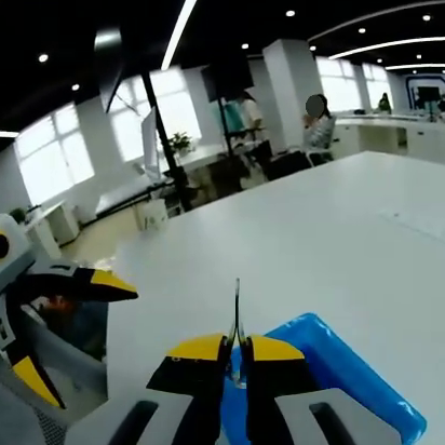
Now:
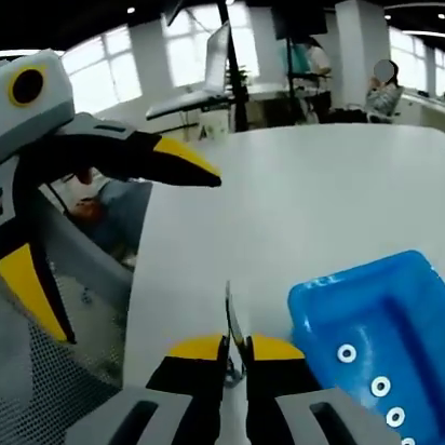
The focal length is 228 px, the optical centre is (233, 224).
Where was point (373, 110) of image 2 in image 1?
[310, 148]
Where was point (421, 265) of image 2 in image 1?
[318, 326]
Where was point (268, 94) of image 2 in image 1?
[210, 158]
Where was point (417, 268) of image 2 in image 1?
[316, 328]
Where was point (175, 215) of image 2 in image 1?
[131, 311]
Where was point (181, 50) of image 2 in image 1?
[126, 124]
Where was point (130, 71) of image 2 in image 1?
[80, 151]
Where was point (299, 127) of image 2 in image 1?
[238, 195]
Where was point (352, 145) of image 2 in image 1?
[281, 204]
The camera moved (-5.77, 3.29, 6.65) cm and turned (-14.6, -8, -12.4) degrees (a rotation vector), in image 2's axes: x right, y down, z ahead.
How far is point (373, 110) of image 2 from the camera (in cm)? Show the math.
Match in image 1: (310, 148)
Lens distortion: too large to triangulate
Estimated depth ≈ 153.1 cm
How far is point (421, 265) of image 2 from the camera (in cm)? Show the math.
Match in image 1: (318, 326)
Lens distortion: too large to triangulate
Estimated depth ≈ 13.3 cm
